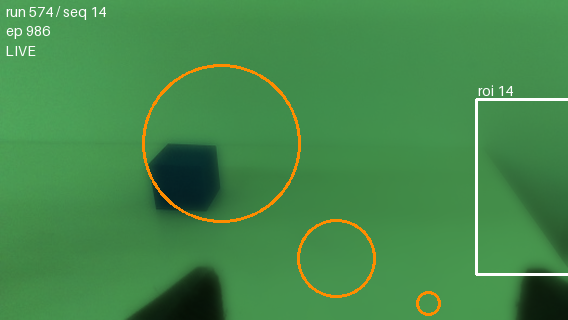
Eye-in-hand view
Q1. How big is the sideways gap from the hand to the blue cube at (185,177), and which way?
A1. 0.164 m to the left.

